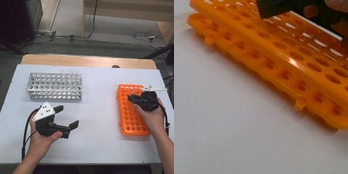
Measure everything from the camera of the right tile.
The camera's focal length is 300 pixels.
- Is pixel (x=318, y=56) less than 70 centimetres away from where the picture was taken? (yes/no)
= yes
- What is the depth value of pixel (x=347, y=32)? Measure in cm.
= 35.9
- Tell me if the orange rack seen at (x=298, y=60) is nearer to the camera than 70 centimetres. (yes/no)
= yes
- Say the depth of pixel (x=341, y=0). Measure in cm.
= 31.3
